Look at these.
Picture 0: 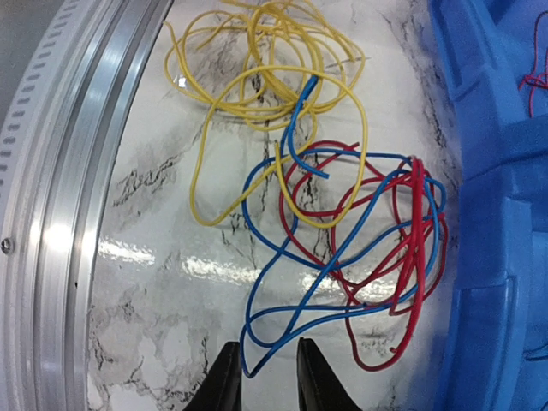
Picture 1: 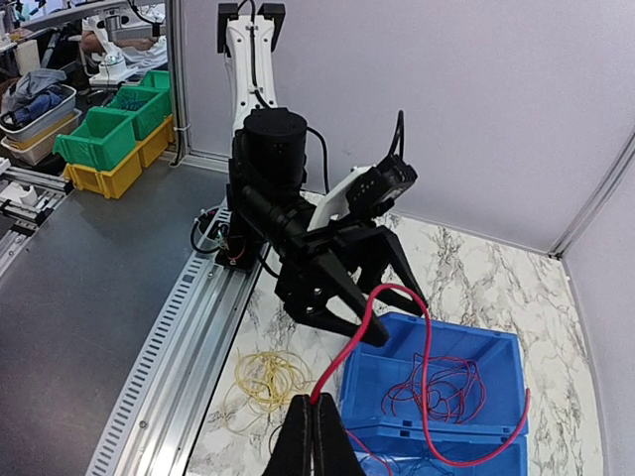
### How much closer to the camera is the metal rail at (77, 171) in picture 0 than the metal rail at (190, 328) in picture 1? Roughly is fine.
35 cm.

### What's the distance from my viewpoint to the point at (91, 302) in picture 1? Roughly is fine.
Approx. 49 cm.

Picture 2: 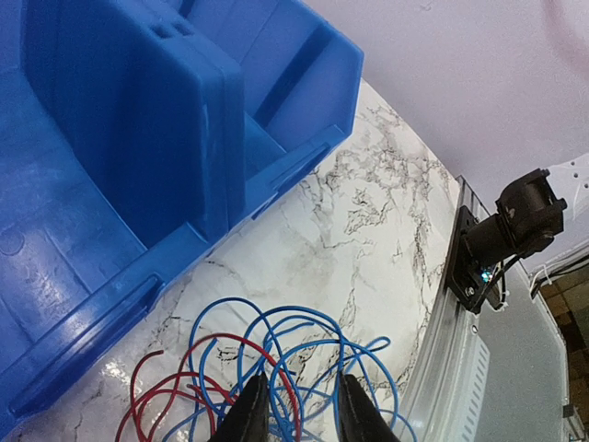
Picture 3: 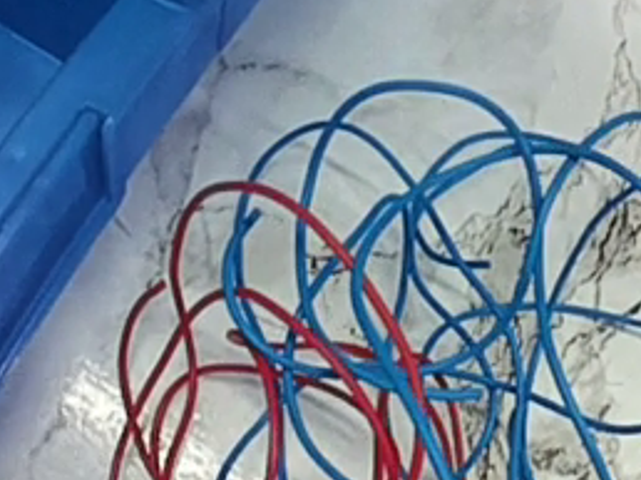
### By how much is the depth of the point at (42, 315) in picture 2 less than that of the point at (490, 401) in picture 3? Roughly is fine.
8 cm.

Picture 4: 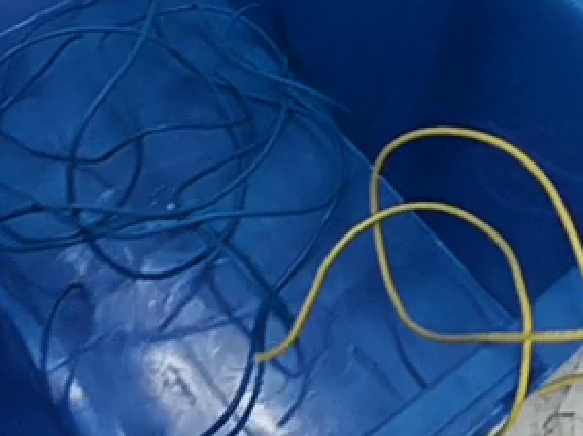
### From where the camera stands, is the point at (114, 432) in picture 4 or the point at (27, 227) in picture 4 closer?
The point at (114, 432) in picture 4.

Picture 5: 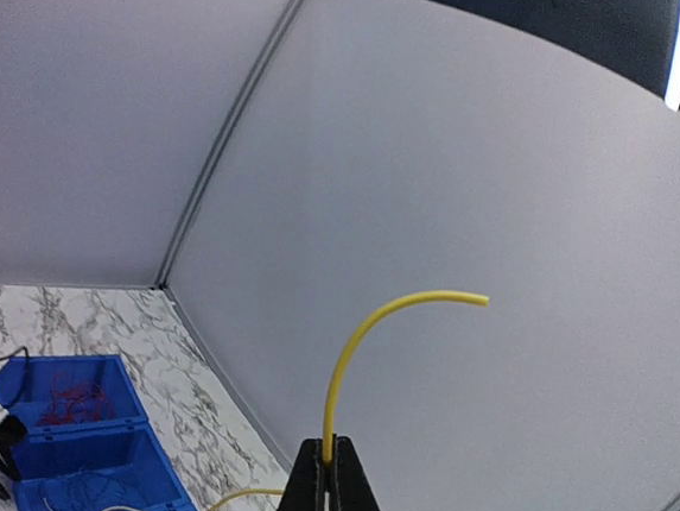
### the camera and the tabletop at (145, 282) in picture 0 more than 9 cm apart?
Yep.

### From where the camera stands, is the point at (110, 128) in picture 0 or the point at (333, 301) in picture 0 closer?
The point at (333, 301) in picture 0.

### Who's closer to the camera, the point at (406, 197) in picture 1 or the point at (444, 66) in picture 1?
The point at (444, 66) in picture 1.

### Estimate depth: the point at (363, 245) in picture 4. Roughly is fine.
Approx. 22 cm.

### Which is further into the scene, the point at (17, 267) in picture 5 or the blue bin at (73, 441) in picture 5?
The point at (17, 267) in picture 5.

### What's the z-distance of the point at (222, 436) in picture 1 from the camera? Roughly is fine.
Approx. 39 cm.

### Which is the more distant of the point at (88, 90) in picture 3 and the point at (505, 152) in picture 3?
The point at (505, 152) in picture 3.

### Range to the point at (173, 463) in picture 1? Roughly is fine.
Approx. 35 cm.

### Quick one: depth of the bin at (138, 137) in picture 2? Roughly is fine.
Approx. 11 cm.

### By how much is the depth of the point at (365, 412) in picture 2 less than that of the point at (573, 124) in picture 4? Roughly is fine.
7 cm.

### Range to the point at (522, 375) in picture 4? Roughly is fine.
Approx. 14 cm.

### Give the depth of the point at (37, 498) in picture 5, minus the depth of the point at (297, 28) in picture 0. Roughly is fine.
26 cm.

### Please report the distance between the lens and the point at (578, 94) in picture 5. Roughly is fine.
Approx. 52 cm.

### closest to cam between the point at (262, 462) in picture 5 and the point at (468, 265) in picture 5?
The point at (468, 265) in picture 5.

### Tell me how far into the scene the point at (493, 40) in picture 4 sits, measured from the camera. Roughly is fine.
Approx. 15 cm.

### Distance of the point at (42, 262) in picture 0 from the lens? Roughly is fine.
Approx. 14 cm.

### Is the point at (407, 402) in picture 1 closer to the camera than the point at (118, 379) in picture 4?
Nope.

